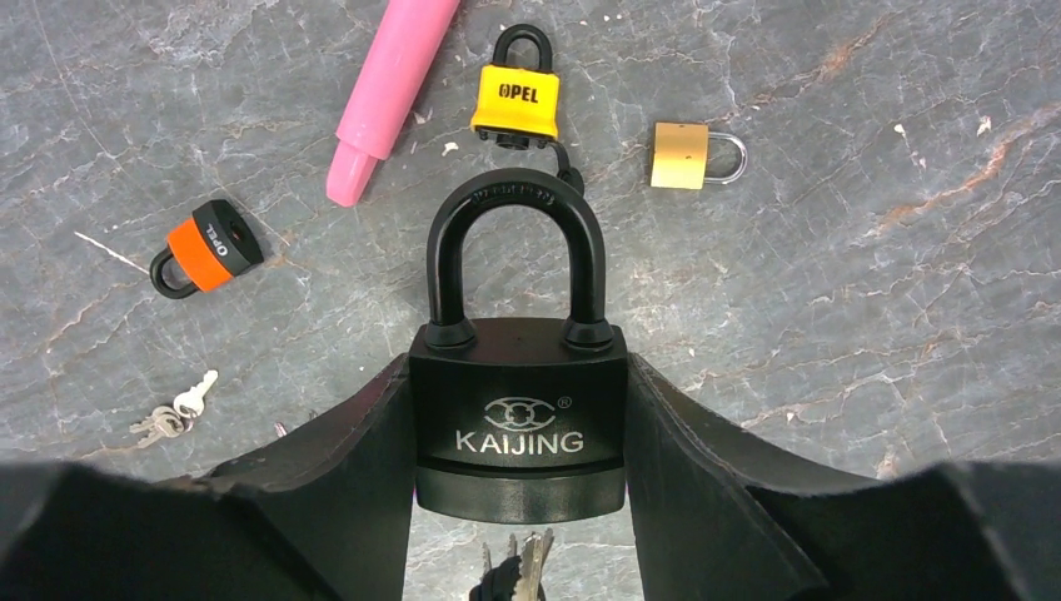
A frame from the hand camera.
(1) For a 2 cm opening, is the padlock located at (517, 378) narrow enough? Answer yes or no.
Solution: No.
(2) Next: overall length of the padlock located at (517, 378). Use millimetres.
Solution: 86 mm.
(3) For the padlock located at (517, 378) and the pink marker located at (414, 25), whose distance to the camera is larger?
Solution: The pink marker.
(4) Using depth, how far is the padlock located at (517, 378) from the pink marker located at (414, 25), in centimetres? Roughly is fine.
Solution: 24 cm.
